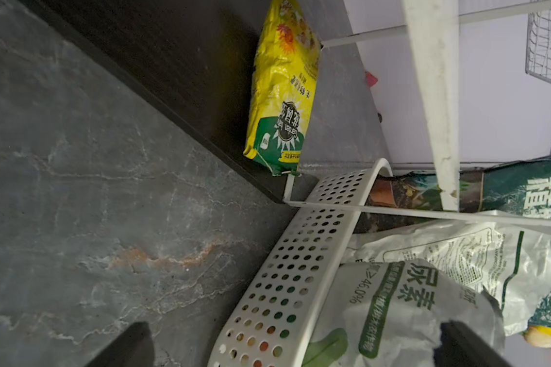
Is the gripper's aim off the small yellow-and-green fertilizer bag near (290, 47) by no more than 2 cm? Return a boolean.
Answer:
false
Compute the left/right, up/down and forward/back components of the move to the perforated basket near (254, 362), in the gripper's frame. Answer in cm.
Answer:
2.6 cm to the left, 13.1 cm down, 7.7 cm forward
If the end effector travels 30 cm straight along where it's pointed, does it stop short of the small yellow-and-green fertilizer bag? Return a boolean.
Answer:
false
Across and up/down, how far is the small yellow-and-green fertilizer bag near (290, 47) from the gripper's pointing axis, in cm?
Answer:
0.2 cm to the left, 3.8 cm up
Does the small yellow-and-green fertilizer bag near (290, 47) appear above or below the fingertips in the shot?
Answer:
above
